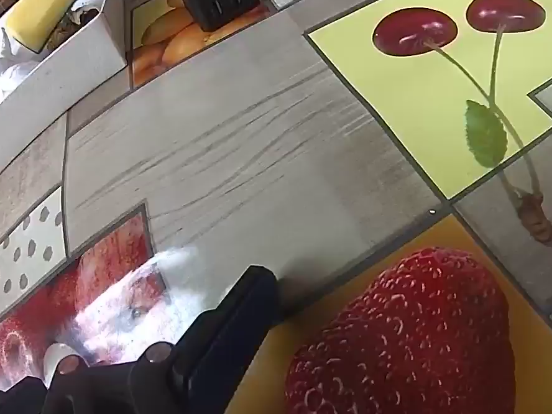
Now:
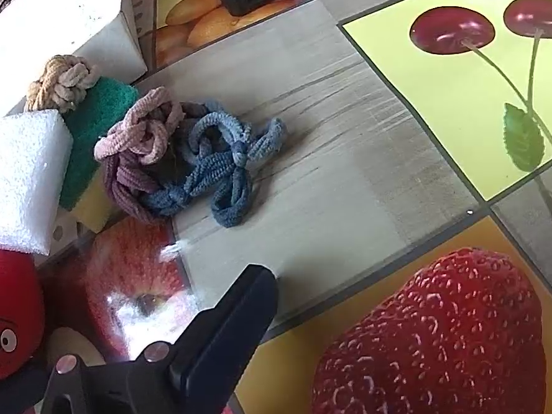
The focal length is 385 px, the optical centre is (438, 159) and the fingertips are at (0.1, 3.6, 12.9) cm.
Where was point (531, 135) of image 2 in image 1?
[493, 130]
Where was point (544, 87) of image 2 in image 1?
[507, 82]
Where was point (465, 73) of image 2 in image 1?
[428, 73]
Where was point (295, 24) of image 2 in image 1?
[263, 36]
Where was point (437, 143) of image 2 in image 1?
[398, 145]
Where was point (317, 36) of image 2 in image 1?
[284, 47]
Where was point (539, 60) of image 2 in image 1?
[501, 55]
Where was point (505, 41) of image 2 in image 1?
[467, 39]
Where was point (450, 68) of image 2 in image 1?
[412, 68]
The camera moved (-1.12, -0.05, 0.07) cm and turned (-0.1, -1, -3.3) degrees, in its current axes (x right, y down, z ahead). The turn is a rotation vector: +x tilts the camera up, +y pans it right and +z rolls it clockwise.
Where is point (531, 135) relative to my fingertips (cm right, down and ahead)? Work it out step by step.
Match in image 1: (493, 130)
Lens distortion: small
Corrected for the turn = (493, 130) rotated by (0.1, 1, 3.3) degrees = (501, 133)
Parallax in x = 501 - 531 = -30 px
Pixels from centre = 501 - 438 = 63 px
Depth = (focal length * move right - pixels from centre * move ahead) / parallax = (385 * (-1.12) - 63 * 0.07) / (-30) = (-431.2 - 4.41) / (-30) = -435.61 / (-30) = 14.5 cm
Right of the camera = (x - centre x) * depth / focal length = (531 - 438) * 14.5 / 385 = 3.5 cm
Down from the camera = (y - centre y) * depth / focal length = (135 - 159) * 14.5 / 385 = -0.9 cm
Offset = (right, down, depth) - fingertips = (3.5, -0.9, 14.5) - (0.1, 3.6, 12.9) = (3.4, -4.5, 1.6) cm
Between the fingers? no
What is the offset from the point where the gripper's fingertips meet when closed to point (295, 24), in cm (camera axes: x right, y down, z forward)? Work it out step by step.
Match in image 1: (263, 36)
Lens distortion: too large to triangulate
Depth: about 18.4 cm
Right of the camera: about -7.6 cm
Down from the camera: about -7.1 cm
Offset = (right, down, depth) - fingertips = (-7.6, -7.1, 18.4) - (0.1, 3.6, 12.9) = (-7.7, -10.7, 5.5) cm
Between the fingers? no
